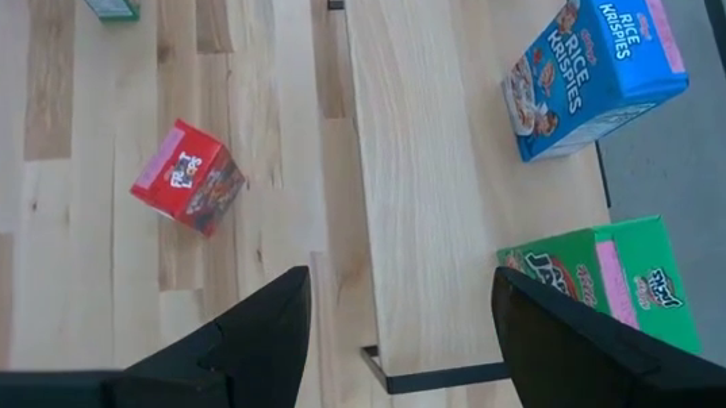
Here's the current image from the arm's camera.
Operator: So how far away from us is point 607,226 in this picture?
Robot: About 22.1 cm.
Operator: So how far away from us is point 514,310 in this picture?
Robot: About 9.2 cm.
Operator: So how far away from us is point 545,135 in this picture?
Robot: About 31.6 cm.
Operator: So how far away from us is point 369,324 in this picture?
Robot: About 46.2 cm.
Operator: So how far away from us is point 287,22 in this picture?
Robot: About 52.2 cm.
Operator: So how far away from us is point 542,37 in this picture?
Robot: About 30.2 cm.
